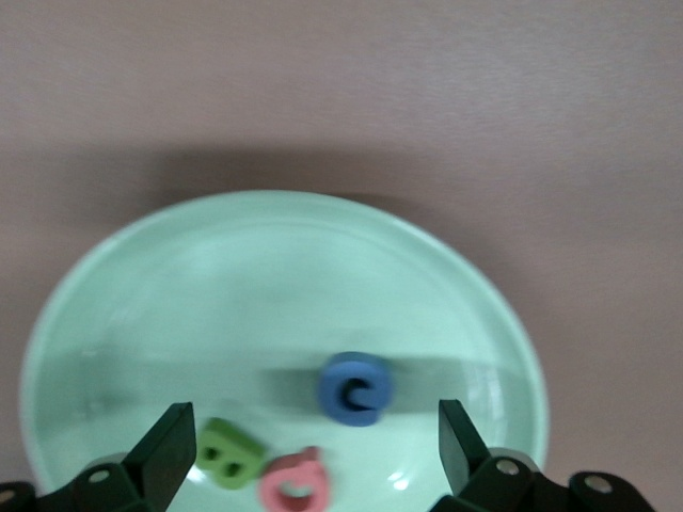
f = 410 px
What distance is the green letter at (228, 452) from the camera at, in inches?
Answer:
7.0 in
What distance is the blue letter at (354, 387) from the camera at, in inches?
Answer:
6.6 in
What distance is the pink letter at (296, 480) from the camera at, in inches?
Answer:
7.2 in
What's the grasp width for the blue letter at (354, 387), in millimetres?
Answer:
30 mm
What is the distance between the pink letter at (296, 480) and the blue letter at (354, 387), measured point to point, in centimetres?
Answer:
5.5 cm
